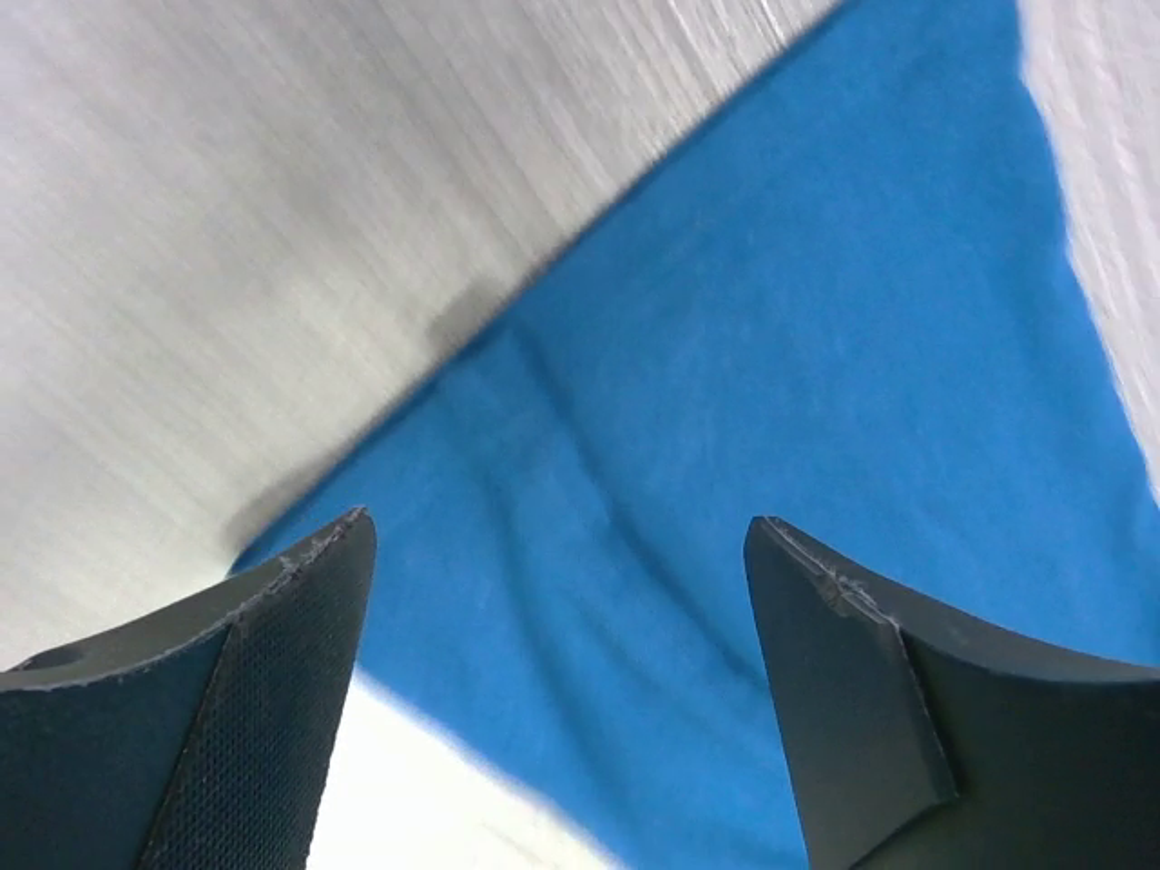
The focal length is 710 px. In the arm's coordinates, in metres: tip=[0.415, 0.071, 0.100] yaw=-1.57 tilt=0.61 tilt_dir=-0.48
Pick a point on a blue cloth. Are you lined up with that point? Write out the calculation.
Blue cloth: at (823, 327)
Where the gripper would land if lowered straight down: (486, 413)
Offset right in the picture ~ 0.119 m
Offset up in the picture ~ 0.022 m
Picture right, in the arm's axes = (cos(yaw), sin(yaw)) = (cos(-1.57), sin(-1.57)) = (0.001, -1.000)
Picture up, in the arm's axes = (-sin(yaw), cos(yaw)) = (1.000, 0.001)
Move = offset right * picture right + offset up * picture up = 0.119 * (0.001, -1.000) + 0.022 * (1.000, 0.001) = (0.022, -0.119) m
Target = tip + move = (0.415, 0.071) + (0.022, -0.119) = (0.437, -0.048) m
Length of the move = sqrt(0.022**2 + (-0.119)**2) = 0.121 m
Lined up (within 0.02 m)? 0.121 >= 0.02, so no
